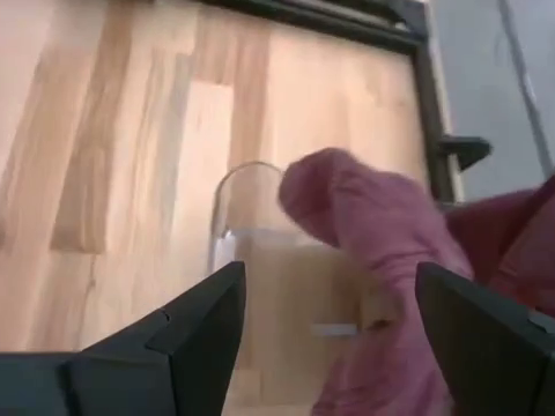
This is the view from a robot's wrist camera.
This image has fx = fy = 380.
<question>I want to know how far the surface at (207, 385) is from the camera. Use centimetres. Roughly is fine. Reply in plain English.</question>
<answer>About 7 cm from the camera.</answer>
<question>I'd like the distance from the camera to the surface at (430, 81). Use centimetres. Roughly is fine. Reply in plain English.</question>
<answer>Its depth is about 45 cm.</answer>
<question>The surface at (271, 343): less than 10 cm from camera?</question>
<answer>no</answer>
